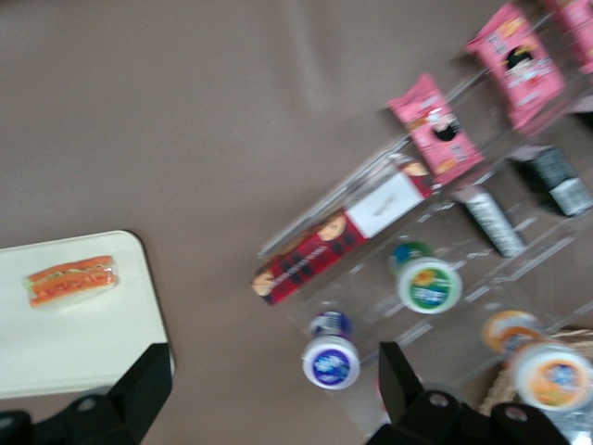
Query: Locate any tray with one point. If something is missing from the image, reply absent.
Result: [84, 352]
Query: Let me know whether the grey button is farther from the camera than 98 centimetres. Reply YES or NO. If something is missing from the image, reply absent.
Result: absent
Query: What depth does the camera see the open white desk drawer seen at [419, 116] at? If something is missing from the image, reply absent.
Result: absent
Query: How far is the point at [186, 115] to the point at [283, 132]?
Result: 14.1 centimetres
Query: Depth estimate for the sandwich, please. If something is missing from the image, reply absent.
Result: 55.0 centimetres
